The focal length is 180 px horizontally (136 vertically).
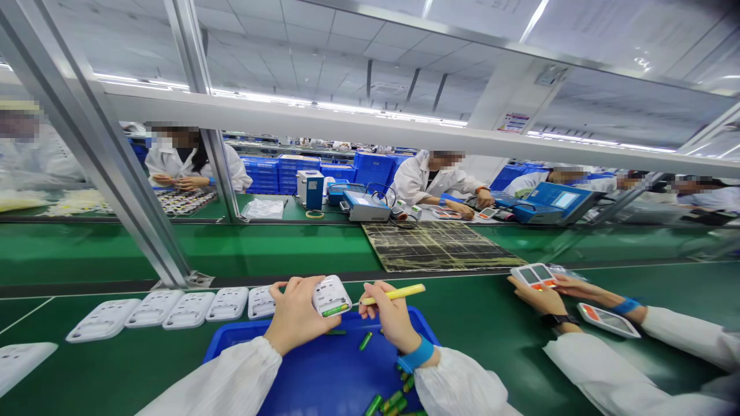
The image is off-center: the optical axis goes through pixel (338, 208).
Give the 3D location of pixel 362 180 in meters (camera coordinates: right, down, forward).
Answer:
(0.377, -0.599, 2.886)

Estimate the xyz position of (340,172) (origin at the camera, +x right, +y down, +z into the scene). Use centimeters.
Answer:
(2.6, -71.0, 271.2)

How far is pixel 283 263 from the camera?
84.5cm

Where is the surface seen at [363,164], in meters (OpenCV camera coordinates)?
(0.381, -0.884, 2.745)

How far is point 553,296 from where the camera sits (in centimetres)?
45.7

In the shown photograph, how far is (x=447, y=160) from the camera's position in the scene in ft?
3.409

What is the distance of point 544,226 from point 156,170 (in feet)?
7.909

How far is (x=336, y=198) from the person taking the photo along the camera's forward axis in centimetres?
96.2

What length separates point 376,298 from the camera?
0.287 metres

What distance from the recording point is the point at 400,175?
3.764 feet

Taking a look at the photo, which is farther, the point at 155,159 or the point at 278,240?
the point at 155,159

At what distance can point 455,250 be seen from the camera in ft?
2.255

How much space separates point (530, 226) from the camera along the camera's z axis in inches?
45.11

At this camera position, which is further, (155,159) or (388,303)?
(155,159)

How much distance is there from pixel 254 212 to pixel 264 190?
7.931 ft

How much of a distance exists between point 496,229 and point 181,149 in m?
2.008

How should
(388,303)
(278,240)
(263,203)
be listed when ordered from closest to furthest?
(388,303) < (278,240) < (263,203)

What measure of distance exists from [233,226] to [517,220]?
5.138 ft

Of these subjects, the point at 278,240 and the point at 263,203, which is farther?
the point at 263,203

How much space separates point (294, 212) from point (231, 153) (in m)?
0.599

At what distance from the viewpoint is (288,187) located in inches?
116.41

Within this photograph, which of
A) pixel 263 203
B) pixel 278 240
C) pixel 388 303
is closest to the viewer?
pixel 388 303

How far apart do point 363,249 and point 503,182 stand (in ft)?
15.465
